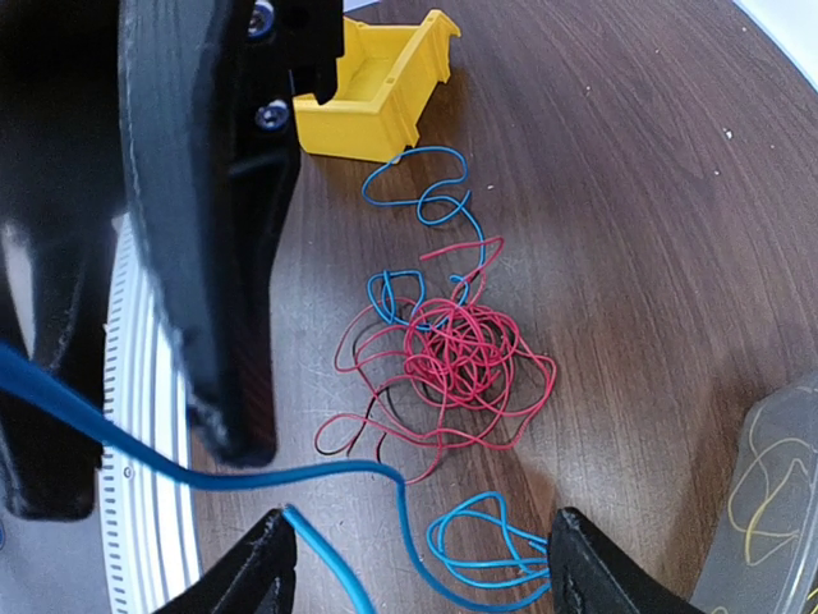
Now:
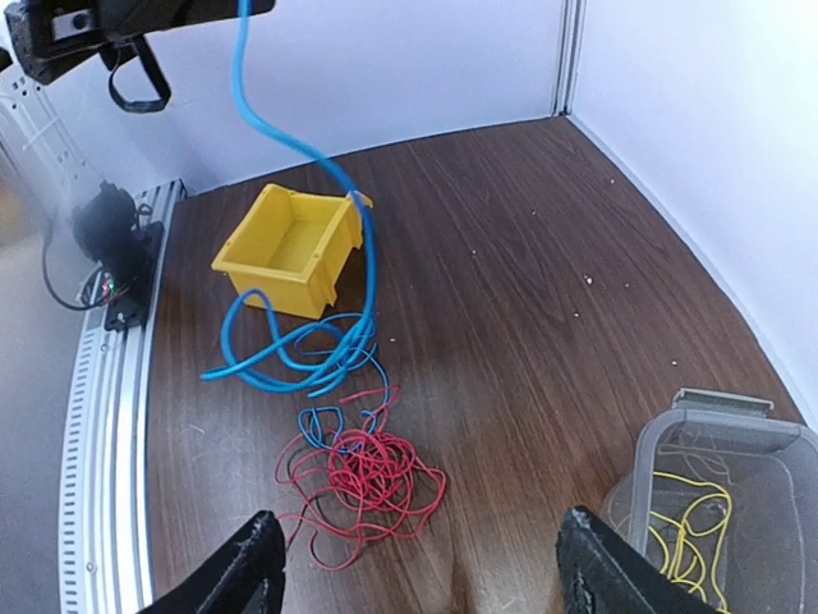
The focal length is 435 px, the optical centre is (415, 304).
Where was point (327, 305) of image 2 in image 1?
[407, 146]
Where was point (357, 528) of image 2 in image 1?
[436, 434]
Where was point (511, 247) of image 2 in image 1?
[634, 86]
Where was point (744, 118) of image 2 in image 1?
out of view
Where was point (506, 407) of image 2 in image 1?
[635, 279]
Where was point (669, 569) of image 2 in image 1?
[804, 518]
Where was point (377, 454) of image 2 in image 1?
[469, 333]
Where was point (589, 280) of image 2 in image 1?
[729, 134]
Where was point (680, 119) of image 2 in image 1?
out of view
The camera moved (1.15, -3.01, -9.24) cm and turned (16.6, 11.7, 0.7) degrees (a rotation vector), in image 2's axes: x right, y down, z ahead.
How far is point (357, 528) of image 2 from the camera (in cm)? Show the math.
In image 1: (436, 434)
Lens distortion: too large to triangulate
Depth ≈ 33.4 cm
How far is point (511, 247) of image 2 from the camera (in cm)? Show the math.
In image 1: (634, 86)
Lens distortion: too large to triangulate
Depth ≈ 51.9 cm
